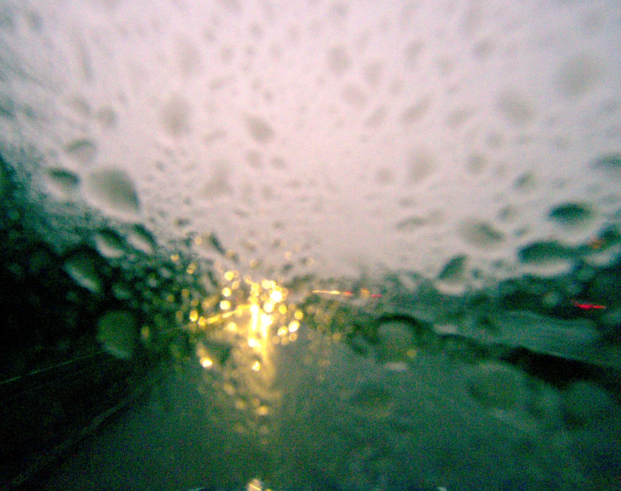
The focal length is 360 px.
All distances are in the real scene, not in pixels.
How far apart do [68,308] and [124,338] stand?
2.95 metres

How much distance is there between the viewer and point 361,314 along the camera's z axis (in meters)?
30.1

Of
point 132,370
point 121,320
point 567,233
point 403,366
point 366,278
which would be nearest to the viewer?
point 132,370

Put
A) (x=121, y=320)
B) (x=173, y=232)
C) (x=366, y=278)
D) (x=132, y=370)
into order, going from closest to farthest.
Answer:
(x=132, y=370) → (x=121, y=320) → (x=173, y=232) → (x=366, y=278)

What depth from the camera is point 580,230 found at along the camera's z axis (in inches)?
2468

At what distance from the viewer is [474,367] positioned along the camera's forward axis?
9.64 metres

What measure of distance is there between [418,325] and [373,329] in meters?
4.23

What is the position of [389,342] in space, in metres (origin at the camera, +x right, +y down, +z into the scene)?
(3.12, 4.00, 14.81)

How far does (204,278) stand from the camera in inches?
2589

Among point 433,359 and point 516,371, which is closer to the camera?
point 516,371

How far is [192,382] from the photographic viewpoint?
7.12 meters

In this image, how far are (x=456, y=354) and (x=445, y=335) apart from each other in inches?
81.6

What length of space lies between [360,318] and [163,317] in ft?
52.0

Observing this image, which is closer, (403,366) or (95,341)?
(403,366)

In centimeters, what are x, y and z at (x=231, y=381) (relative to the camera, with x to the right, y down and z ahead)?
(-173, 290, 718)

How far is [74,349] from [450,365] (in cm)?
1298

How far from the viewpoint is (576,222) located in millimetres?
61726

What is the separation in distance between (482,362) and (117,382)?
9223 millimetres

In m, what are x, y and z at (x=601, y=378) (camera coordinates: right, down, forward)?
(5.93, 2.80, 8.01)

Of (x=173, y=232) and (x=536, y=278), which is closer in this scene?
(x=173, y=232)

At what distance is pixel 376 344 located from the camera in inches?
565

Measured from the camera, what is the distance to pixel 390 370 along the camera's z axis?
9.77 m

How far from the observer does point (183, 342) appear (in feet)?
43.6
